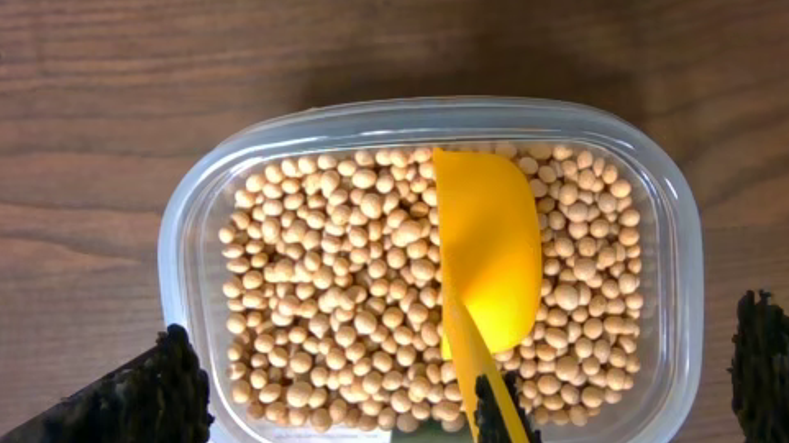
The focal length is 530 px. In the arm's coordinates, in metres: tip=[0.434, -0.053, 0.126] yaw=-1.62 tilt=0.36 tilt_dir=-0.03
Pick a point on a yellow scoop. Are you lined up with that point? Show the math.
Yellow scoop: at (486, 205)
Going straight down, the gripper lands at: (453, 294)
Gap right in the picture ~ 0.009 m
Gap up in the picture ~ 0.022 m
Picture right, in the arm's axes = (cos(yaw), sin(yaw)) = (cos(-1.62), sin(-1.62)) = (-0.049, -0.999)
Picture up, in the arm's axes = (-sin(yaw), cos(yaw)) = (0.999, -0.049)
Move = gap right * picture right + gap up * picture up = 0.009 * (-0.049, -0.999) + 0.022 * (0.999, -0.049) = (0.022, -0.010) m
Goal = tip + move = (0.434, -0.053) + (0.022, -0.010) = (0.456, -0.063) m
Length of the move = sqrt(0.022**2 + (-0.010)**2) = 0.024 m
Lined up (within 0.02 m)? 0.024 >= 0.02, so no
